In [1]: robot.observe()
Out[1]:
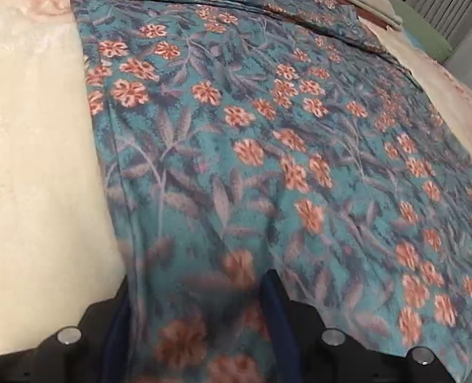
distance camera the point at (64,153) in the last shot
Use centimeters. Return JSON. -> {"answer_cm": 11.9}
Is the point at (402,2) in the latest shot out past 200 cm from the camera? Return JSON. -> {"answer": false}
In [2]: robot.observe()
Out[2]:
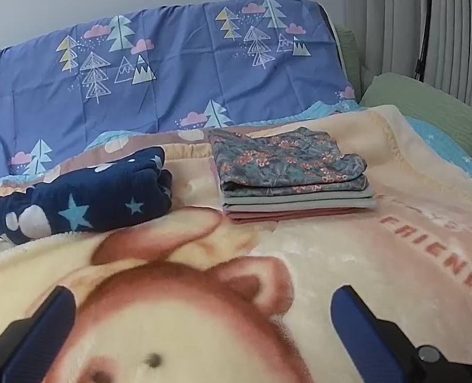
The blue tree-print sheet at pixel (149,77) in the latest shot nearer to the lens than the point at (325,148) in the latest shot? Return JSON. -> {"answer": false}
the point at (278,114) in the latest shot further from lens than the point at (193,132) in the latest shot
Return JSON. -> {"answer": true}
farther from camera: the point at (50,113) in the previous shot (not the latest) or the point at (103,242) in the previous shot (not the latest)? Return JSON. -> {"answer": "point at (50,113) in the previous shot (not the latest)"}
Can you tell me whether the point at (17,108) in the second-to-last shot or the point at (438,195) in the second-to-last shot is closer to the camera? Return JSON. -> {"answer": "point at (17,108) in the second-to-last shot"}
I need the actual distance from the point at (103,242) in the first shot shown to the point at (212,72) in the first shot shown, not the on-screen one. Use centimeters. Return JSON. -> {"answer_cm": 12.7}
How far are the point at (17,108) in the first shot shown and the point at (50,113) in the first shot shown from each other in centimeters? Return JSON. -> {"answer_cm": 1.9}
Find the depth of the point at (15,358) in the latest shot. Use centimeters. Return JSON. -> {"answer_cm": 5.5}
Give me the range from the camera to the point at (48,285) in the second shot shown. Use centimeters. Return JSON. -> {"answer_cm": 32.4}
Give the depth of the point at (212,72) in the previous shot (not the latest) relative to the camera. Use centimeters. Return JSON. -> {"answer_cm": 18.5}
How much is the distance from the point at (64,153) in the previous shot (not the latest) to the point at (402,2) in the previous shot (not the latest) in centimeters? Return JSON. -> {"answer_cm": 158.3}
